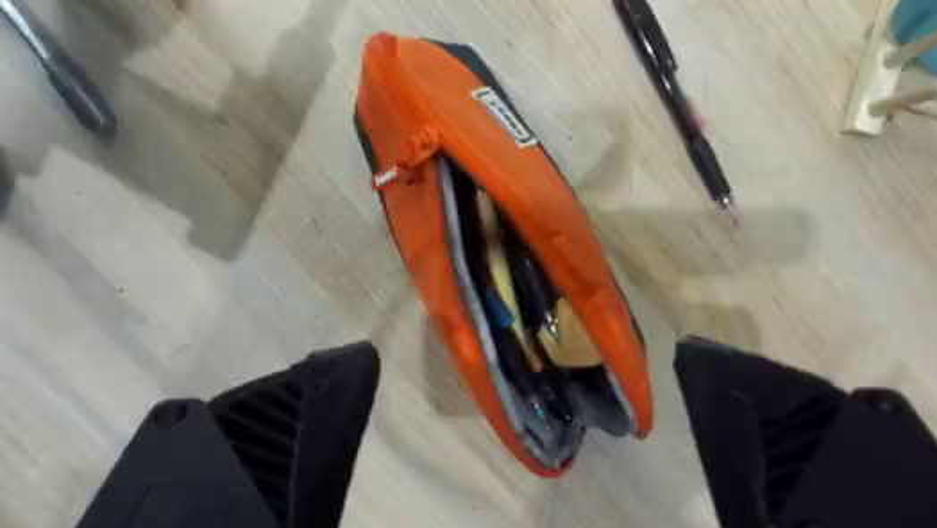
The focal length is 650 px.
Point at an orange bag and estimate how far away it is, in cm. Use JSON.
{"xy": [449, 142], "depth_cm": 26.8}
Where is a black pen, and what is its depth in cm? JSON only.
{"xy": [648, 25], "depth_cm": 34.9}
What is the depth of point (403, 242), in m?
0.314
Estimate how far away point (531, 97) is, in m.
0.362
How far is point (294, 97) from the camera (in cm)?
36.3
